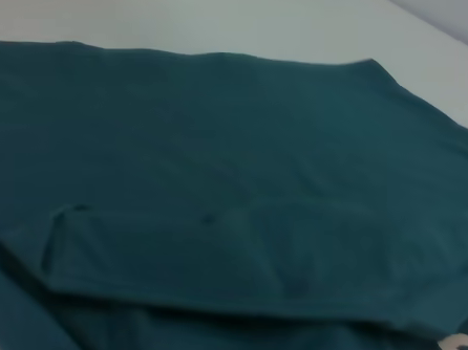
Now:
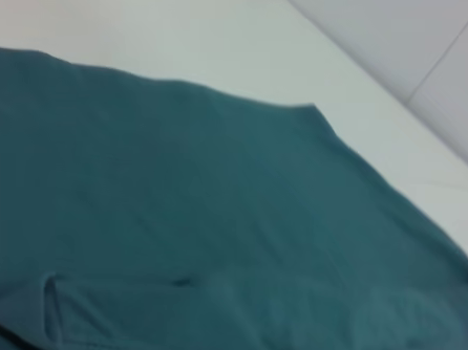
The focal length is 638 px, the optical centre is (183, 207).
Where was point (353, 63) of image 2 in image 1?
[454, 38]
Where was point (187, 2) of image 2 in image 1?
[262, 9]
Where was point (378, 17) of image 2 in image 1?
out of view
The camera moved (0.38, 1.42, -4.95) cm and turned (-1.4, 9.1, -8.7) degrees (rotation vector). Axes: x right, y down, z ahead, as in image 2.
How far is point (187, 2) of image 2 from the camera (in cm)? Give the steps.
In image 1: (262, 9)
Lens distortion: small
With the camera's turn undone = (262, 9) rotated by (1.4, -9.1, 8.7) degrees = (191, 1)
Parallax in x = 191 - 187 = 4 px, too small to triangulate
Depth: about 83.7 cm
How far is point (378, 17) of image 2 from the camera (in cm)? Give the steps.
In image 1: out of view, so can't triangulate
Depth: about 103.9 cm
